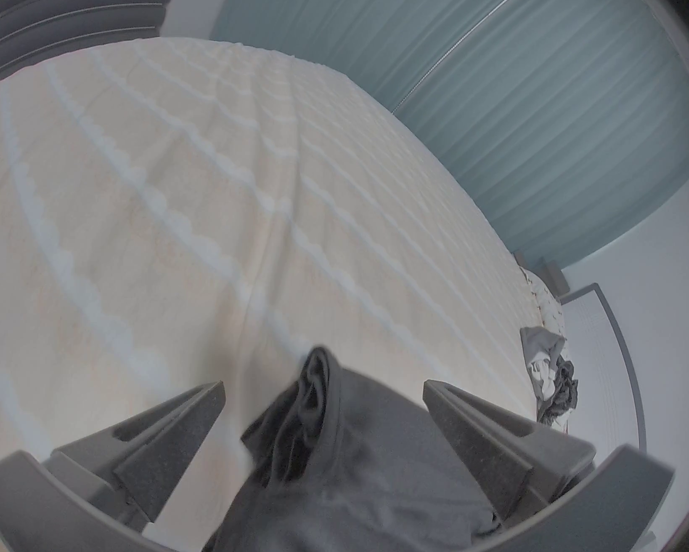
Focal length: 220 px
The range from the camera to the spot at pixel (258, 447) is 9.4 cm.
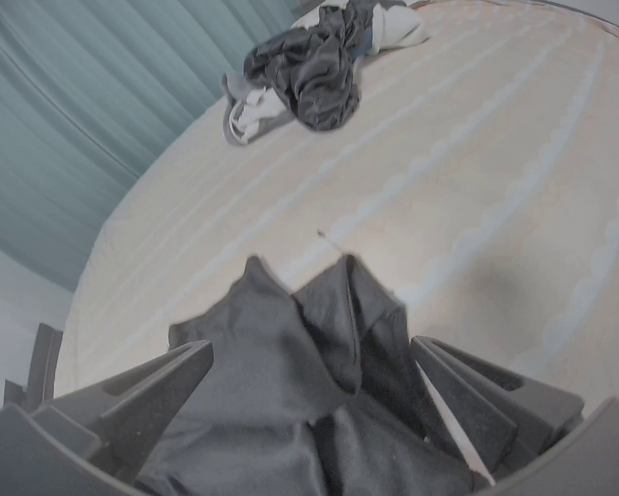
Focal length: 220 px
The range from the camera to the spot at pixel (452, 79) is 19.7 cm.
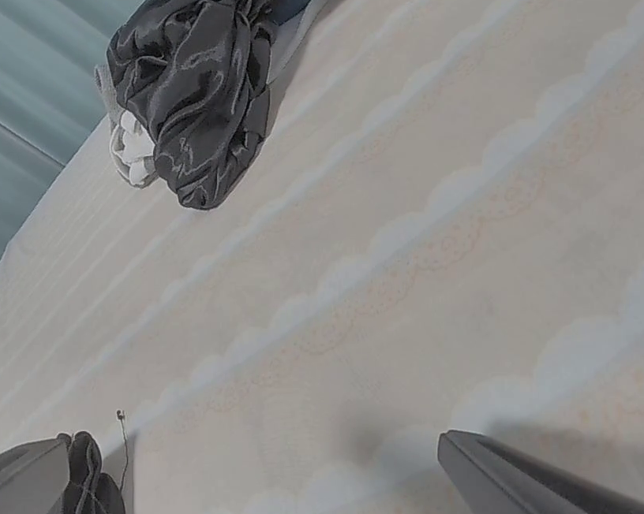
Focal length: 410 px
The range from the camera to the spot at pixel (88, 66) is 129.0 cm.
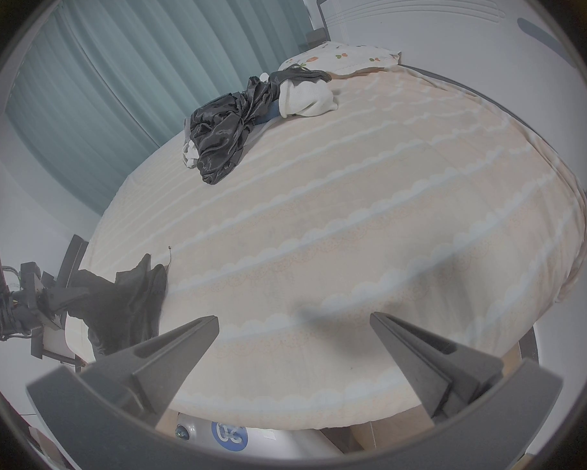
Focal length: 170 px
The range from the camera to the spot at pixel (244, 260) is 19.9 cm.
